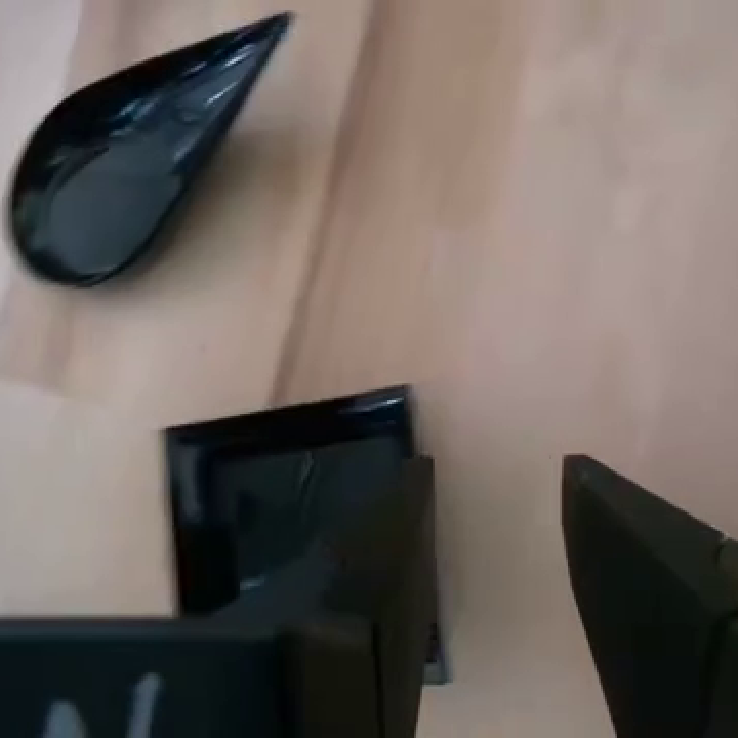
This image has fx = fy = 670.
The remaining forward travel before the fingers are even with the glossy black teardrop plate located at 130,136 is 92 mm.
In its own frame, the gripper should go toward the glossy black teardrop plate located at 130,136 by 94 mm to the left and 56 mm up.
